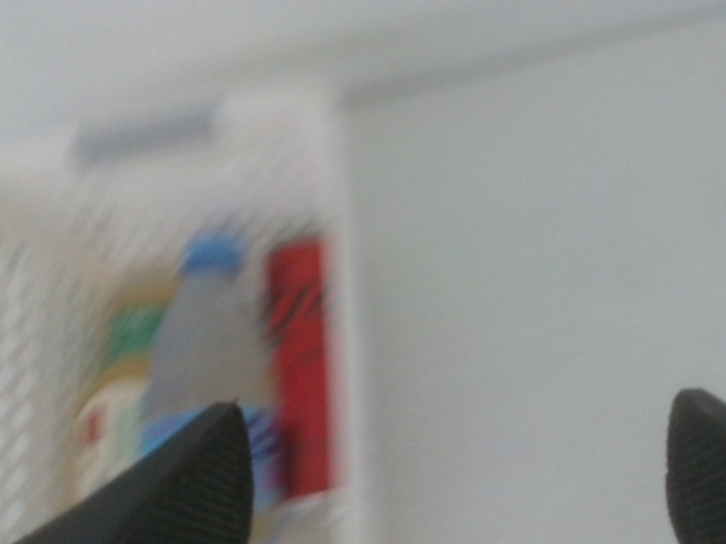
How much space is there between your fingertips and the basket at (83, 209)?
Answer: Roughly 315 mm.
